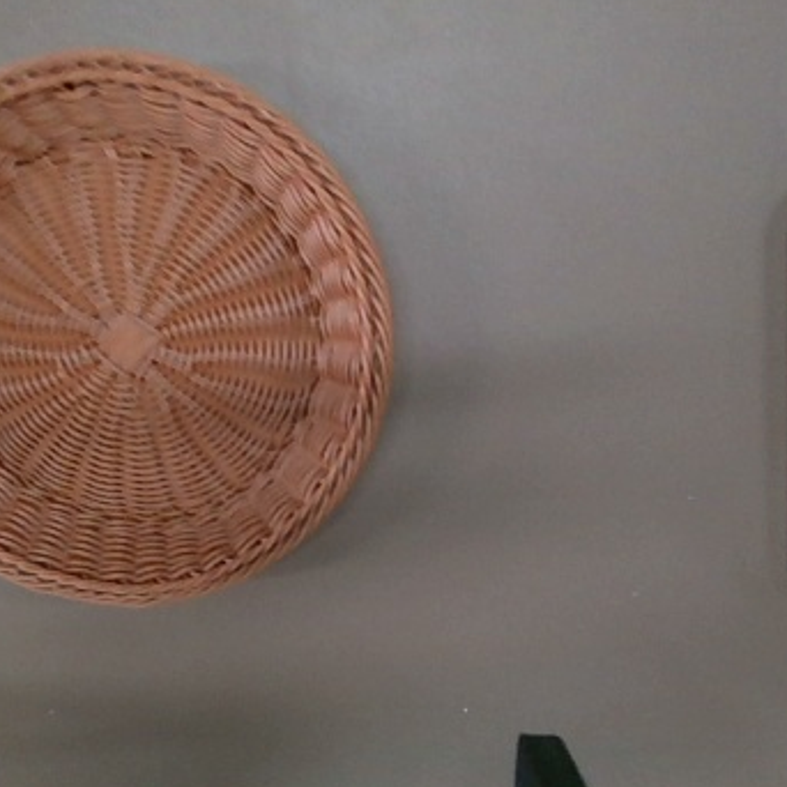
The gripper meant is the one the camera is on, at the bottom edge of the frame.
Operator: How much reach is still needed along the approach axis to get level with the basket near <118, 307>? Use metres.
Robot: around 0.367 m
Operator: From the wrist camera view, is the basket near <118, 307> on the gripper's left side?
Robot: yes
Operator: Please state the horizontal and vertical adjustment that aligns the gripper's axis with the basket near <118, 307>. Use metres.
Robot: 0.105 m to the left, then 0.082 m up
